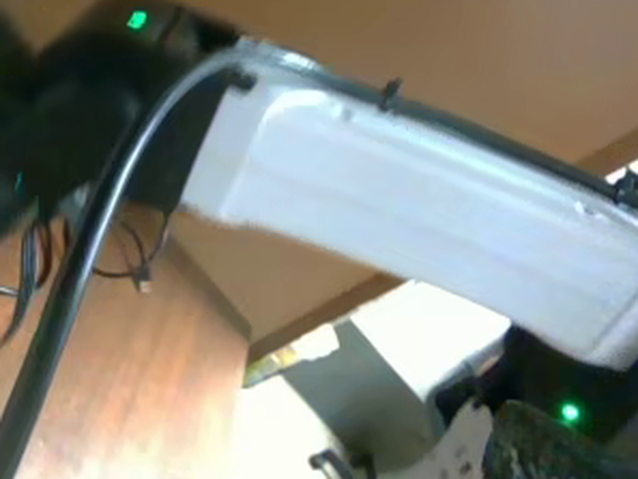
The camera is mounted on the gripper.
How much further away from here is the surface at <132, 349> than the surface at <529, 222>? Round it.
18 in
What's the depth of the surface at <82, 402> in this frame? Round it.
24 in
Can you tell how far the surface at <299, 432> is from the camera? Round it.
116 in
Estimate depth: the surface at <172, 175>. Round it.
9 in
distance camera the surface at <293, 233>
Round it.
10 in
